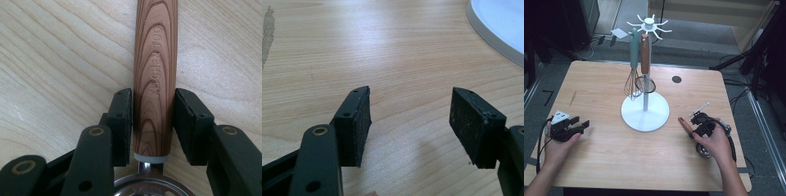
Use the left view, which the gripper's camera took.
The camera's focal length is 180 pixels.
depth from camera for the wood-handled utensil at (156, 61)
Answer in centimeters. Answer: 8.2
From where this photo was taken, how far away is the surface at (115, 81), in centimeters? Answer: 11.2
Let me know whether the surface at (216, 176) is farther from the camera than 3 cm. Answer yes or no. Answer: yes
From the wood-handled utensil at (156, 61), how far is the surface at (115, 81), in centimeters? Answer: 3.7
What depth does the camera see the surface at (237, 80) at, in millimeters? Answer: 106
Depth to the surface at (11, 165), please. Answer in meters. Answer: 0.057
